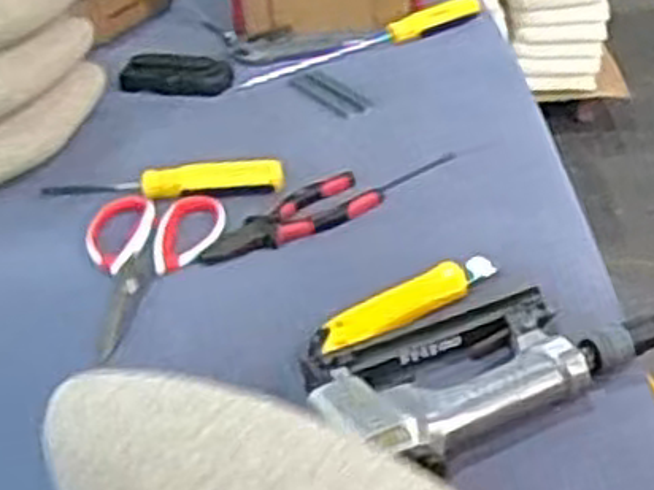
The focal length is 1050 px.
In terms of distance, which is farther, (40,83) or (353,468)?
(40,83)

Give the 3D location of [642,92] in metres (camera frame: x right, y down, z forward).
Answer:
(0.818, -0.395, 2.646)

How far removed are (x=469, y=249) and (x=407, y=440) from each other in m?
0.26

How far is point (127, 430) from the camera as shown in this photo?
1.333 ft

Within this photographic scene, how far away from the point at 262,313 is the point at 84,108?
0.30 metres

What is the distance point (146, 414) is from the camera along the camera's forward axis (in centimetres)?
40.6

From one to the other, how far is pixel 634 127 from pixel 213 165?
1.84m

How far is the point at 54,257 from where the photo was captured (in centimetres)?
85.5

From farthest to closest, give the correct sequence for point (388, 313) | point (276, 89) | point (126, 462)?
1. point (276, 89)
2. point (388, 313)
3. point (126, 462)

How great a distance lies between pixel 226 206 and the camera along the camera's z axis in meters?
0.88

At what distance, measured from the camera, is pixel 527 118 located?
1020 millimetres

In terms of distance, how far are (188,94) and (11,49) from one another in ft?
0.75

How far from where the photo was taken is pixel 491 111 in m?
1.03

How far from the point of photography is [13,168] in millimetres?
926

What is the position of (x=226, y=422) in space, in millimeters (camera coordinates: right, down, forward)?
(-35, 63, 390)

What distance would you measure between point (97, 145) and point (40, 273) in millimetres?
161

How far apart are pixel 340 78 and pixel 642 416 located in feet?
1.80

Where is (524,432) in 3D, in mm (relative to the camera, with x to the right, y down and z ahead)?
(124, 117, 657)

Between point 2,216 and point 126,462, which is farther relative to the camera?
point 2,216

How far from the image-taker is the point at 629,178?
231.5cm

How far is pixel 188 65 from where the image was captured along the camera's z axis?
1.09 m

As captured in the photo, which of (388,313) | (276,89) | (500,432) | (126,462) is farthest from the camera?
(276,89)

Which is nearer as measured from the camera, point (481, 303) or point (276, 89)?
point (481, 303)
